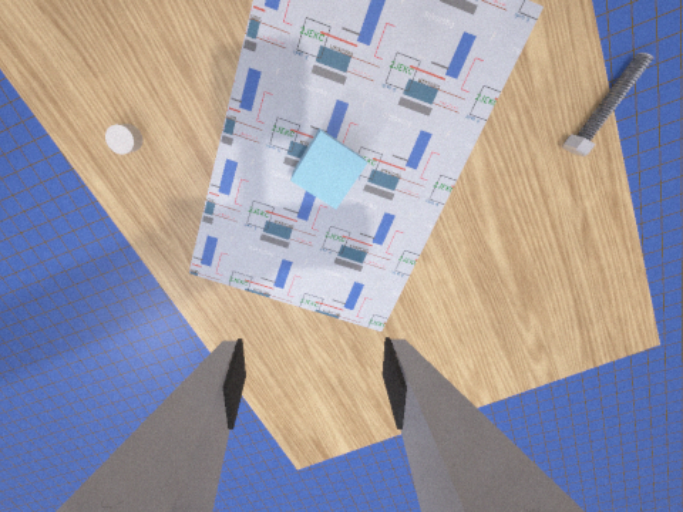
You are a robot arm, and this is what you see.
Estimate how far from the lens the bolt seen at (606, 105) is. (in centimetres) 25.8
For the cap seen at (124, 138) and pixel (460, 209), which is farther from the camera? pixel (460, 209)
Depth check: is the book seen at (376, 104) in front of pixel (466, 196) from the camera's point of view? Yes
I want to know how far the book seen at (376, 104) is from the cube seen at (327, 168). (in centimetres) 5.5
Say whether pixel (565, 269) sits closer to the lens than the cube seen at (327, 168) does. No
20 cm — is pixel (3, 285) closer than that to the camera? No
